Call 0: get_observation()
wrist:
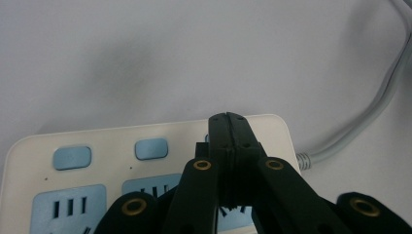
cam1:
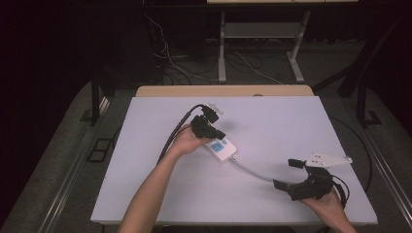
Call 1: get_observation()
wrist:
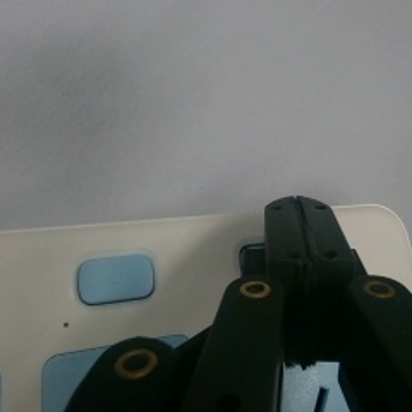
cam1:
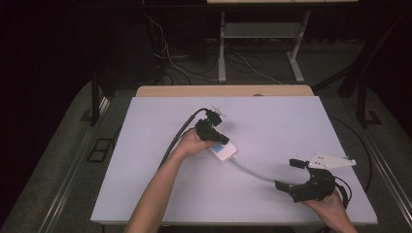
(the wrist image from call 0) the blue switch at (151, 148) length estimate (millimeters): 19
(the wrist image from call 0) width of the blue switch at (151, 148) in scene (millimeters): 12
